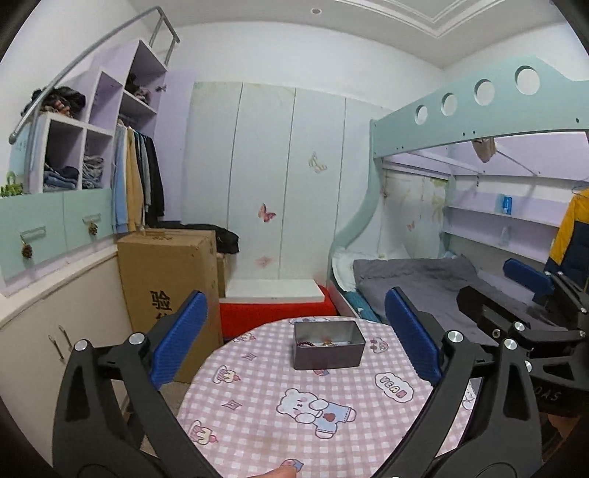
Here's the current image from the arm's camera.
What's the z-distance of the spot at (224, 147) from the camera?
Options: 2.97 meters | 4.23 meters | 1.46 meters | 2.08 meters
1.46 meters
Give the depth of the spot at (238, 127) relative to the camera.
Options: 1.45 meters | 3.17 meters | 0.67 meters | 6.91 meters
1.45 meters
In this picture, how far from the camera is the spot at (198, 395)?
Options: 0.14 meters | 0.09 meters | 0.20 meters | 0.29 meters
0.29 meters
please estimate depth for the spot at (373, 57)
Options: 1.53 meters | 0.92 meters | 0.56 meters | 0.34 meters
1.53 meters
Which is closer to where the photo was taken from, the spot at (186, 102) or the spot at (314, 99)?
Options: the spot at (186, 102) | the spot at (314, 99)
the spot at (186, 102)
